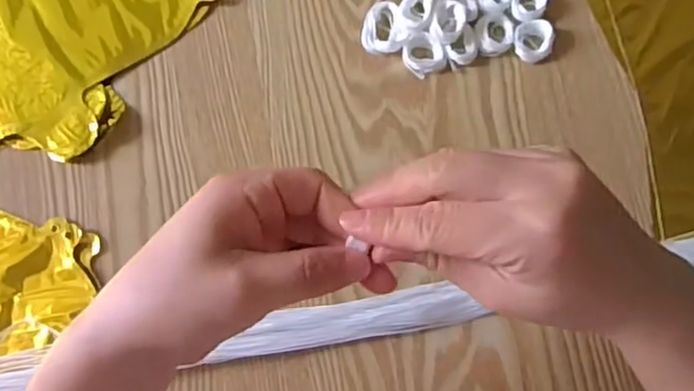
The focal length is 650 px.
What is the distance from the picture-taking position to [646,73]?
467 mm

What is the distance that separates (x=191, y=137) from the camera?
1.474 ft

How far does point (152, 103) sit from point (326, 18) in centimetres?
13.4

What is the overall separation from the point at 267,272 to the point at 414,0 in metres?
0.282

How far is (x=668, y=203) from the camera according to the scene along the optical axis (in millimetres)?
436

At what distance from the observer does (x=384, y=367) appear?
40.3 cm

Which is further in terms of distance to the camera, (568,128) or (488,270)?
(568,128)

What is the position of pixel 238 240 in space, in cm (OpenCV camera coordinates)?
(-4.2, 1.8, 24.8)

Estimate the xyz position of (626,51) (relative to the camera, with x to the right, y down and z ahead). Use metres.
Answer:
(0.191, -0.095, 0.473)

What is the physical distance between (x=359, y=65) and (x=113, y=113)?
0.561 ft

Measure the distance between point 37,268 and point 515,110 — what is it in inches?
13.11

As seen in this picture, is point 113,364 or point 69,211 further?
point 69,211

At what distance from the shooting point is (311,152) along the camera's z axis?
17.55 inches

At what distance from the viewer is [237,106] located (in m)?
0.456

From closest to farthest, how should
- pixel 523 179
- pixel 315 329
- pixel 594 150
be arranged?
pixel 523 179, pixel 315 329, pixel 594 150

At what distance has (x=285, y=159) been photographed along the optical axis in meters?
0.445

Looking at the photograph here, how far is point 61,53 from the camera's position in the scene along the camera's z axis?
464mm

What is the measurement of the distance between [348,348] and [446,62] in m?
0.204

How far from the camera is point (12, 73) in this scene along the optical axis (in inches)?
18.01

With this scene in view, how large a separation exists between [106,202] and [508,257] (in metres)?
0.301

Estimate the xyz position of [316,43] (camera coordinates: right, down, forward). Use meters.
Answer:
(-0.022, -0.102, 0.471)

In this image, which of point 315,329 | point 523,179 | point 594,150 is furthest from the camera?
point 594,150
